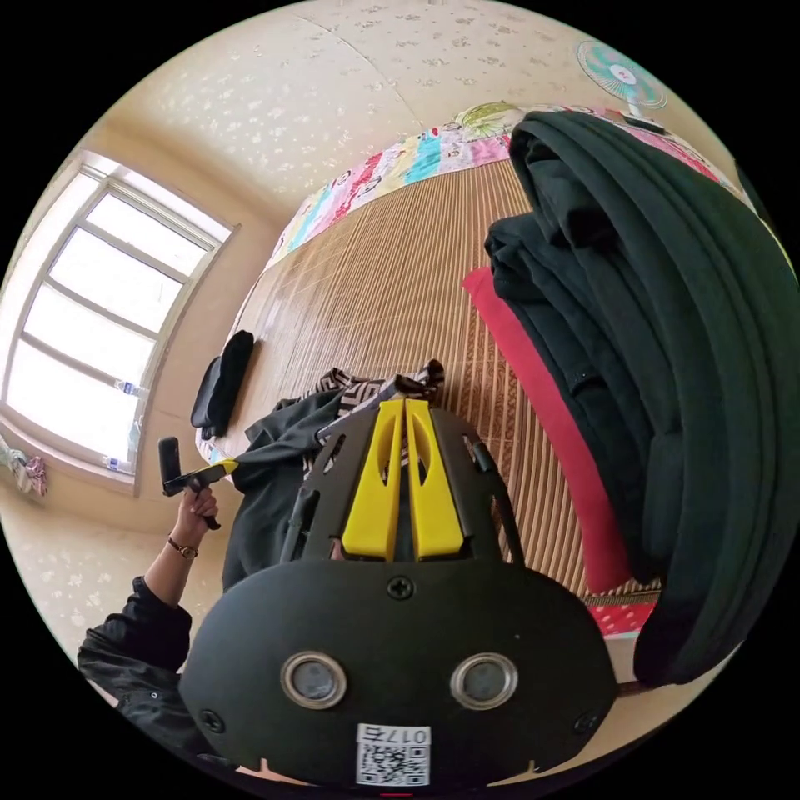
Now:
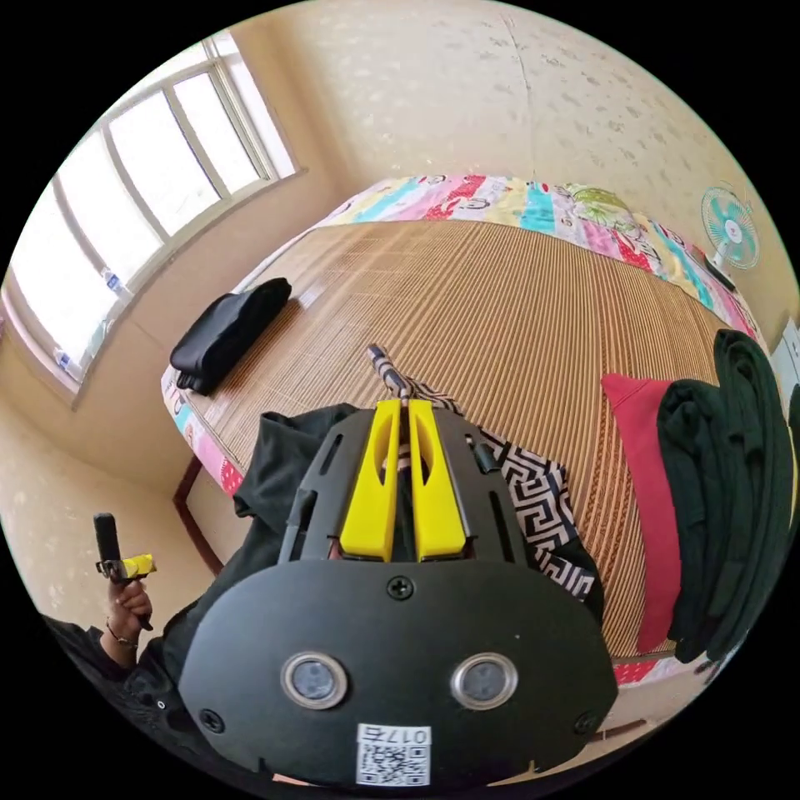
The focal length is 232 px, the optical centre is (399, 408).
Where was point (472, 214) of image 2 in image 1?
[366, 198]
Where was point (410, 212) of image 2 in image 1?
[323, 223]
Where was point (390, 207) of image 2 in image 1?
[310, 225]
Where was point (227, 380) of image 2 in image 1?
[231, 418]
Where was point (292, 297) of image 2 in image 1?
[256, 339]
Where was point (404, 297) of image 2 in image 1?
[315, 303]
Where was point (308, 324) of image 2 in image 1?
[266, 355]
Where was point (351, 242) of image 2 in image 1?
[285, 274]
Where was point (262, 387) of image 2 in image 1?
[249, 413]
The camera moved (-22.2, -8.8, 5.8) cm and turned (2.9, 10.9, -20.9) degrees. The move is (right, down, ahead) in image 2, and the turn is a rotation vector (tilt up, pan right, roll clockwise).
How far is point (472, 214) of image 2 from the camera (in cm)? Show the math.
Match in image 1: (366, 198)
Lens distortion: too large to triangulate
Depth: about 63.5 cm
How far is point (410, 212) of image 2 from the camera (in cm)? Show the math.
Match in image 1: (323, 223)
Lens distortion: too large to triangulate
Depth: about 73.9 cm
